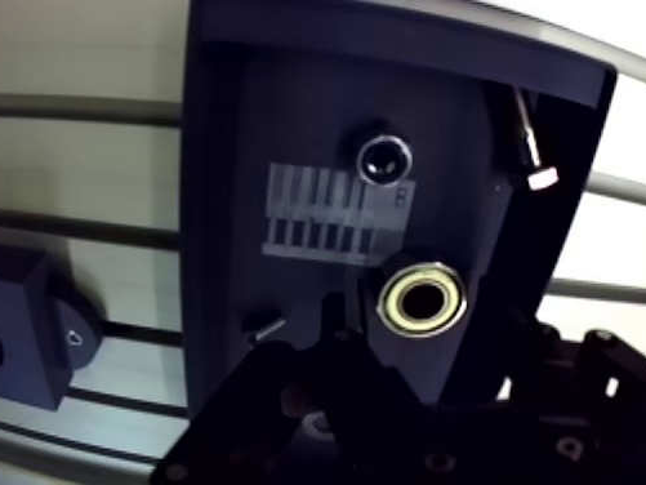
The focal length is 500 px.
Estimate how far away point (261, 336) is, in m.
0.19
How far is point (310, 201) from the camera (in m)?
0.17
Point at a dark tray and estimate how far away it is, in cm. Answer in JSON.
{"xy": [231, 155], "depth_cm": 16.1}
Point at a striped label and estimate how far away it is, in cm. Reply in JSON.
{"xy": [334, 207], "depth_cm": 17.2}
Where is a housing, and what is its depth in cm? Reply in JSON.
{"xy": [9, 369], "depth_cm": 18.6}
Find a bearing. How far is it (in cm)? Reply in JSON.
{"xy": [423, 299], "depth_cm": 18.1}
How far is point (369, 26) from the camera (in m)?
0.12
